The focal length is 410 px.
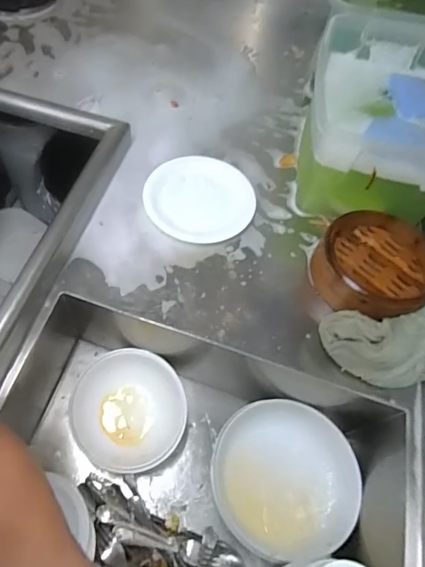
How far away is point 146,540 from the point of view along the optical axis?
0.642 meters

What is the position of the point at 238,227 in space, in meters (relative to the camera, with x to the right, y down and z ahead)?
(0.036, -0.100, 0.693)

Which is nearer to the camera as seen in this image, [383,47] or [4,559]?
[4,559]

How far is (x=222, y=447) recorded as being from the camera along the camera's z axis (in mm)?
665

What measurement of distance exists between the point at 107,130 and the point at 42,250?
274mm

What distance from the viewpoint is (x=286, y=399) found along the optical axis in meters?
0.693

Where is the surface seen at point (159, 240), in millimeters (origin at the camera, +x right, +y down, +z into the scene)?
(-92, -77, 665)

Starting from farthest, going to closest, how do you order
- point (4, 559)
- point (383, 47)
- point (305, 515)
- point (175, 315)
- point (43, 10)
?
point (43, 10)
point (383, 47)
point (305, 515)
point (175, 315)
point (4, 559)

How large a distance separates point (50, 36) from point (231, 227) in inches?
27.33

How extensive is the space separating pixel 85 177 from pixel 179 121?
0.282m

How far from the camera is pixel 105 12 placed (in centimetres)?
100.9

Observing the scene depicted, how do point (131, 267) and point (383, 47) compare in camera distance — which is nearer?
point (131, 267)

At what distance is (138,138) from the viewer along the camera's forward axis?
76.9cm

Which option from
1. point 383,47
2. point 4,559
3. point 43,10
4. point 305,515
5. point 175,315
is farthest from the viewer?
point 43,10

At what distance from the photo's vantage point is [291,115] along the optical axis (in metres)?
0.874

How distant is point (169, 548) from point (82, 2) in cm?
123.3

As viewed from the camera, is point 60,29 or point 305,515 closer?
point 305,515

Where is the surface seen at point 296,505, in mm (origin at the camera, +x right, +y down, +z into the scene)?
(117, 328, 686)

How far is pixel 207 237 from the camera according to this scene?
678 millimetres

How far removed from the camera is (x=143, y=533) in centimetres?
64.3

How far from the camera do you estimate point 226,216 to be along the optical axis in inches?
27.67

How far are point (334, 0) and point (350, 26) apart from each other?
52 millimetres

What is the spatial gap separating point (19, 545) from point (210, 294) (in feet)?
1.262
